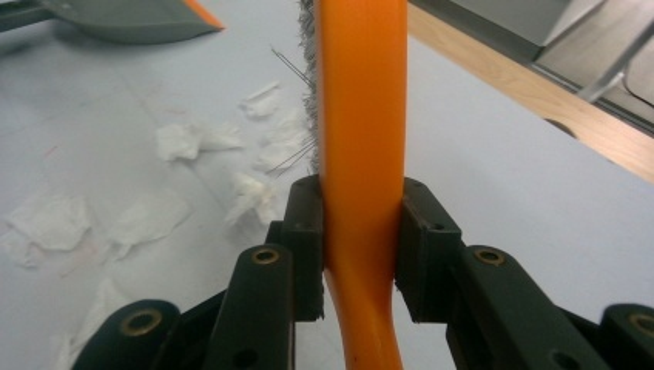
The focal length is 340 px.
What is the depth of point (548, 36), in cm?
134.5
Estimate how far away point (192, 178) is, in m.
0.265
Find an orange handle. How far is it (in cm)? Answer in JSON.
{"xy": [360, 25], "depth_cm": 7.8}
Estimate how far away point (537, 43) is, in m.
1.387
